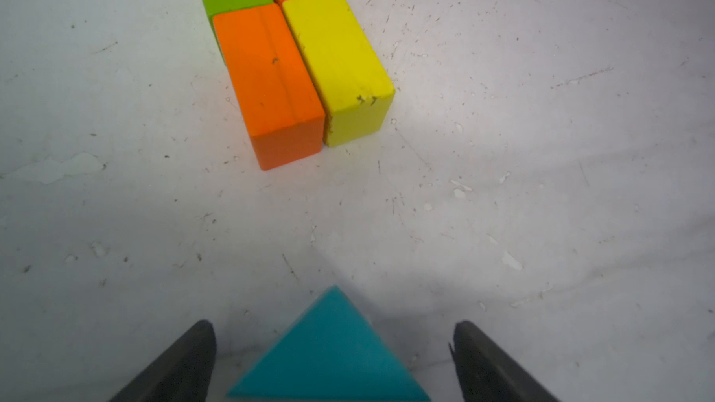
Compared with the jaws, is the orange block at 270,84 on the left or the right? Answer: left
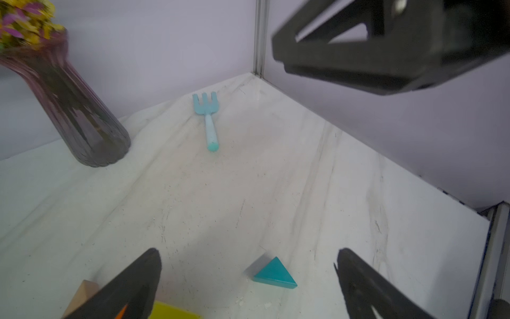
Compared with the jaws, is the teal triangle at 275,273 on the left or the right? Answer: right
